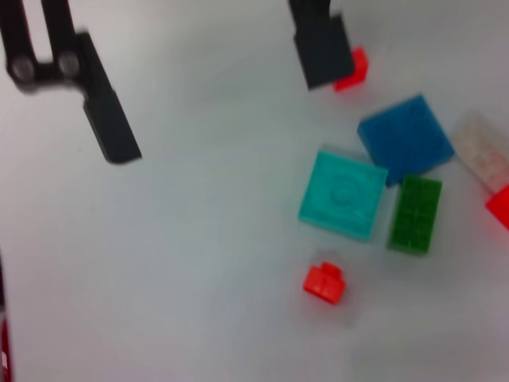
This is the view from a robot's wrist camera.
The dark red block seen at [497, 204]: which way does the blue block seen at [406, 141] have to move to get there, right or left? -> right
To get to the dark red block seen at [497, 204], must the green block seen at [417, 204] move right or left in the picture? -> right
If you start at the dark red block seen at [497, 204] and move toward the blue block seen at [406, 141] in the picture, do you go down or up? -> up
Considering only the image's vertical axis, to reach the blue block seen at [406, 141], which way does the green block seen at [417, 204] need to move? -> up
